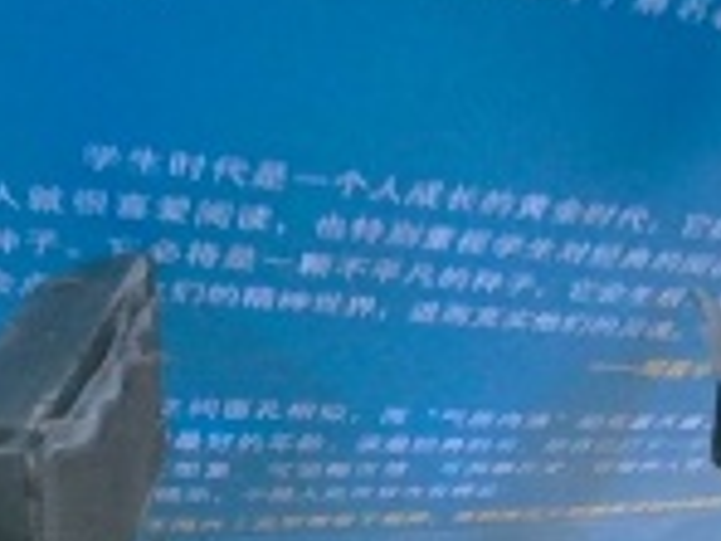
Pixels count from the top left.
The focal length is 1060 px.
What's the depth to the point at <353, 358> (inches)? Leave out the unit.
5.2
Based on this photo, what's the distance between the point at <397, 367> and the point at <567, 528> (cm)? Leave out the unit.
5.8
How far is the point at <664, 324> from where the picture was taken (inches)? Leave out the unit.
5.4
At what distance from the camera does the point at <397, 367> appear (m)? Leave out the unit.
0.134
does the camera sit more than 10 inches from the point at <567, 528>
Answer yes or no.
No.
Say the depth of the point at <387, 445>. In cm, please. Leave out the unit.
14.7
